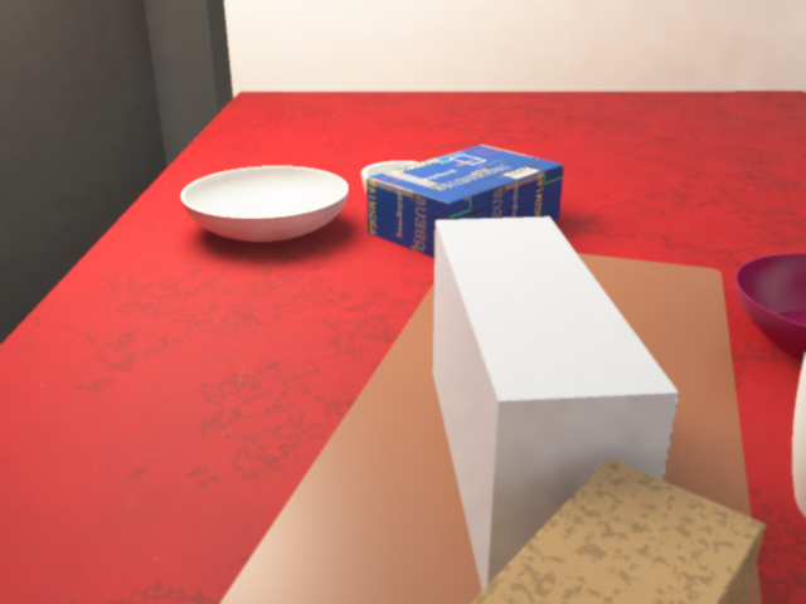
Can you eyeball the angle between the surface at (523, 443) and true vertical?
0 degrees
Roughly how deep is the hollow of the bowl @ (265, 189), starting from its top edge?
3.8 cm
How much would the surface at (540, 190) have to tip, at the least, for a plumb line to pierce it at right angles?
90 degrees
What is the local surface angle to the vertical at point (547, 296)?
90 degrees
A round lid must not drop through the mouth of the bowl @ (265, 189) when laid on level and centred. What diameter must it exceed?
15.2 cm
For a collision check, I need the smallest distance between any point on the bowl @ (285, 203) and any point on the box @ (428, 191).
2.0 cm
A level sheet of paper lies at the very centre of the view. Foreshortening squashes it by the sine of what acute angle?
26 degrees
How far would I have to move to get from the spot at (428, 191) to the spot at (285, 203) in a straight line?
18.7 cm
